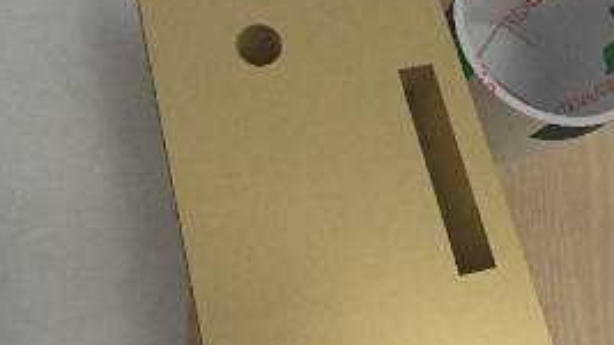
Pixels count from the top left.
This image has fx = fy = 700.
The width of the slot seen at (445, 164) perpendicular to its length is 0.010 m.
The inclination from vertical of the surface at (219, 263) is 90°.
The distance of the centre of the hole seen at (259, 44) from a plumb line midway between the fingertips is 0.090 m.
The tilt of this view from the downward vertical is 17°.
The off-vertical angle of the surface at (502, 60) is 90°.
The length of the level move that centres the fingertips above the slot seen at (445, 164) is 0.080 m.
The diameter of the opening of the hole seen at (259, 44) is 0.012 m.
